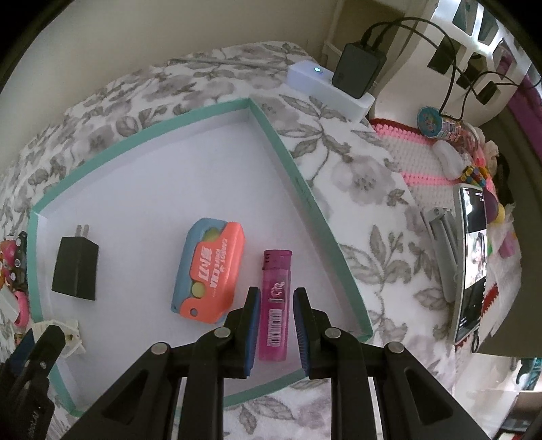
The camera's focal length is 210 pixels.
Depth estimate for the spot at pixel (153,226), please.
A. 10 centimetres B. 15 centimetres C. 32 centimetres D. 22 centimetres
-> B.
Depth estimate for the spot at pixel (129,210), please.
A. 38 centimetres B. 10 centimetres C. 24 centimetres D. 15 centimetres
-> D.
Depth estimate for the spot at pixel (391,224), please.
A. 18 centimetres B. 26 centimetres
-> A.
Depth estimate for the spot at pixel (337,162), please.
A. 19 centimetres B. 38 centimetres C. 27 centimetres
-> A.
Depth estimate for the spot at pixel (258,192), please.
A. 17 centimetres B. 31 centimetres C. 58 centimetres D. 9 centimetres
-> A.
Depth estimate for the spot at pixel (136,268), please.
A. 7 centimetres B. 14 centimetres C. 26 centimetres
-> B.
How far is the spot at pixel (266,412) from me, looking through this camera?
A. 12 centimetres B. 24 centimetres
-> A.
